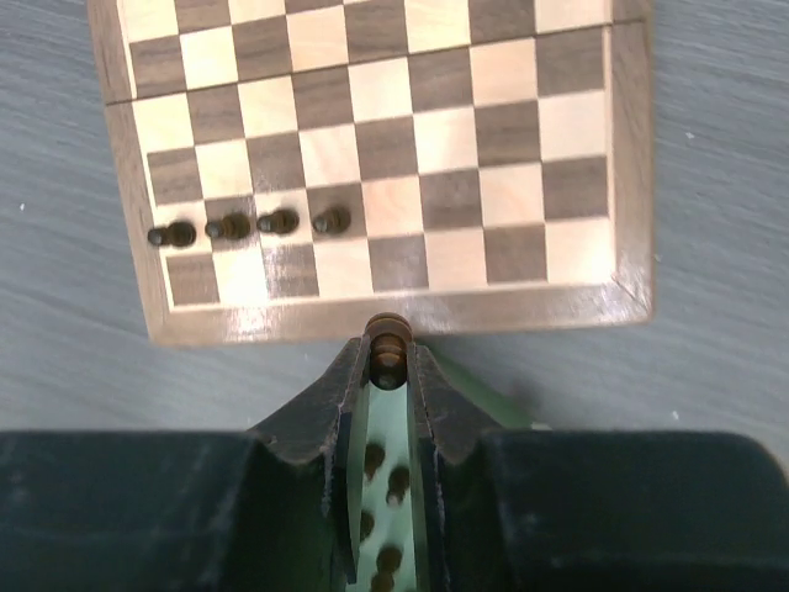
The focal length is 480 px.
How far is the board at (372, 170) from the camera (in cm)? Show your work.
Physical span ~ 28.5 cm
Edges: (118, 172), (651, 169)
Span in the image = sqrt((651 - 118)**2 + (172 - 169)**2) = 533 px
Distance = focal length * physical span / span in the image = 480 * 28.5 / 533 = 25.7 cm
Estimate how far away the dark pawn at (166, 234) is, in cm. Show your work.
Physical span ~ 2.6 cm
Edges: (148, 234), (195, 234)
Span in the image = 195 - 148 = 47 px
Distance = focal length * physical span / span in the image = 480 * 2.6 / 47 = 26.6 cm
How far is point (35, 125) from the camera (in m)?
0.307
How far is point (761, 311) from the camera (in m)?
0.254
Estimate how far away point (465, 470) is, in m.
0.045
